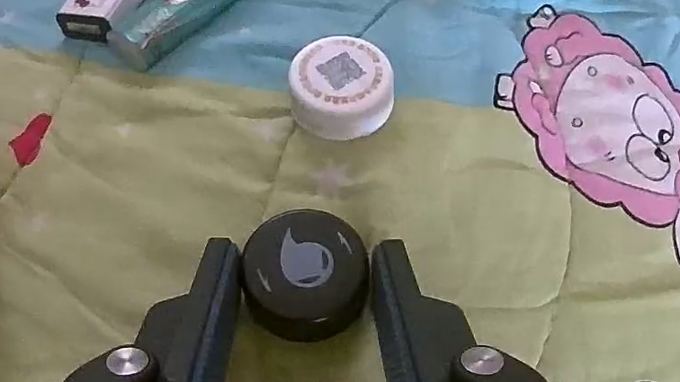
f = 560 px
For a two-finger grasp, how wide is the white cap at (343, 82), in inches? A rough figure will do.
My estimate is 1 inch.
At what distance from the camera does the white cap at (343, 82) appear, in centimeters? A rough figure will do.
Looks like 15 centimeters.
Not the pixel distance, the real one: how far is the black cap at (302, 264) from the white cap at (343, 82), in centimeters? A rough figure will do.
The distance is about 5 centimeters.
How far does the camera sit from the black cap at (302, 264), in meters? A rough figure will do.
Approximately 0.12 meters.
